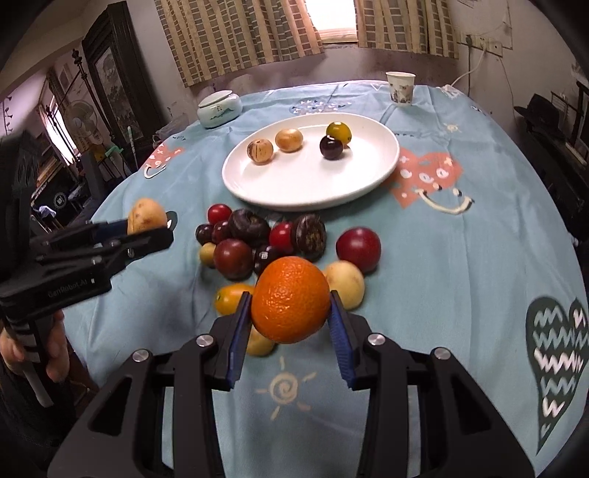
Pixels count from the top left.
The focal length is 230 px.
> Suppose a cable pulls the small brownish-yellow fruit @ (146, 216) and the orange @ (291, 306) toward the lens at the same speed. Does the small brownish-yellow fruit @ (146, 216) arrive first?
No
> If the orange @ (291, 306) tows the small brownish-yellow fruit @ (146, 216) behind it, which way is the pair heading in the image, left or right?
Right
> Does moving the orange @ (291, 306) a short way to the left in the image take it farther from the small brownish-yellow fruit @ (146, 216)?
No
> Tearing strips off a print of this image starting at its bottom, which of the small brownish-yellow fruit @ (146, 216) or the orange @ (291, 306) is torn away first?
The orange
